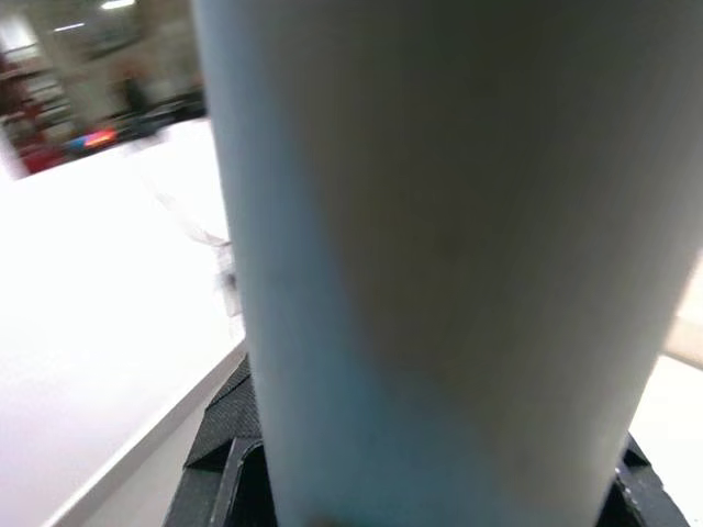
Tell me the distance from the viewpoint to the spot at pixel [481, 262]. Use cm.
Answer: 4.5cm
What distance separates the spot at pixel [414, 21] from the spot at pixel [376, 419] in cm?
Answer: 4.2cm
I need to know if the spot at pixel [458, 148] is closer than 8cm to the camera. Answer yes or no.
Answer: yes
